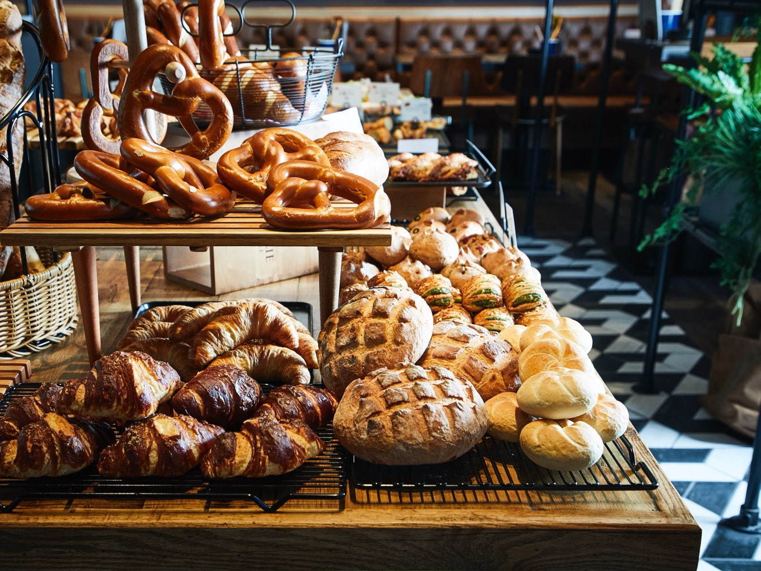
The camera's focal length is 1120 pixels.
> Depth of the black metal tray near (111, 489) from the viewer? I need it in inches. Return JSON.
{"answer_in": 47.7}
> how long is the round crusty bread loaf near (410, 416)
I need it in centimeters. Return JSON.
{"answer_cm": 16.6}
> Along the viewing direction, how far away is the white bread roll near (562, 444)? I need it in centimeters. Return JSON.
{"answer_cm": 120.4}
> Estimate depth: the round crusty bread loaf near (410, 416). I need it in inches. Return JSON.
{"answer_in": 47.6}
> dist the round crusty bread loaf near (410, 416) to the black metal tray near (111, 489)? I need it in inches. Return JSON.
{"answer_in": 13.1}
